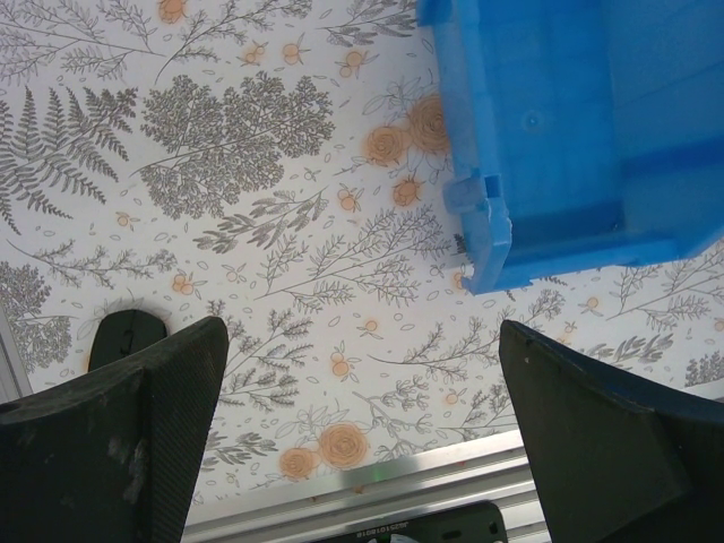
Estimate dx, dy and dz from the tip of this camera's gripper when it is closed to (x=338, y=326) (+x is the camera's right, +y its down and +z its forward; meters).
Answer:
(-0.016, 0.024, 0.205)

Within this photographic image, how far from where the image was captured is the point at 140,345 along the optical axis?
333mm

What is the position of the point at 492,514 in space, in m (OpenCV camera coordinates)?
(0.111, 0.198, 0.360)

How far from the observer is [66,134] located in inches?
13.25

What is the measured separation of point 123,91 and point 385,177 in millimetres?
209

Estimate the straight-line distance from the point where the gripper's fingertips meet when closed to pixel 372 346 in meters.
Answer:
0.212

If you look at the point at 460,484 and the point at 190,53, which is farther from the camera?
the point at 460,484

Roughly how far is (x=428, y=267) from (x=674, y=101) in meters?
0.193

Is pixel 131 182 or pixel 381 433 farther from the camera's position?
pixel 381 433

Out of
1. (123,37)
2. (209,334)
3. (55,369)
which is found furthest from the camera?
(55,369)

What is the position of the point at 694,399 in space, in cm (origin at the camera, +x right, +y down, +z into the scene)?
(6.4, 2.4, 8.4)

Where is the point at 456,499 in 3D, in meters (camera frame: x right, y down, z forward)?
(0.084, 0.193, 0.373)

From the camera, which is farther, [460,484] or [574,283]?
[460,484]

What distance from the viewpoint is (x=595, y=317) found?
0.355 m

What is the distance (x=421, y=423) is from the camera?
1.195 ft

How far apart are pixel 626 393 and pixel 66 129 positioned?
0.395 metres

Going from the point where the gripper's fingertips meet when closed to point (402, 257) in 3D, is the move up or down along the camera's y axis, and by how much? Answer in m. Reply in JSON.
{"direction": "up", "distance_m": 0.031}

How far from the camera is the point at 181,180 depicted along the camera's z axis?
0.341 m

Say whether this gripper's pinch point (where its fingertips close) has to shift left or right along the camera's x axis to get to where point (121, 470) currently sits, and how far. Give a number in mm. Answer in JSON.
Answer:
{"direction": "left", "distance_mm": 44}

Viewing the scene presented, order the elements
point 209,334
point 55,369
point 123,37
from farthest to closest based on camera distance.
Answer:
point 55,369 > point 123,37 > point 209,334

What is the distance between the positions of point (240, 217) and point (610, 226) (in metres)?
0.290

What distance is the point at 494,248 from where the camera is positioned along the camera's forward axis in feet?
0.783

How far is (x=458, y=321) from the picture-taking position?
35.5cm

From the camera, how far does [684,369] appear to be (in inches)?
14.18

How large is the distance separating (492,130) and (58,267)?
0.337 metres

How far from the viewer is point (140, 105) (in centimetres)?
33.4

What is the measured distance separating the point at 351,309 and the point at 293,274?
53 millimetres
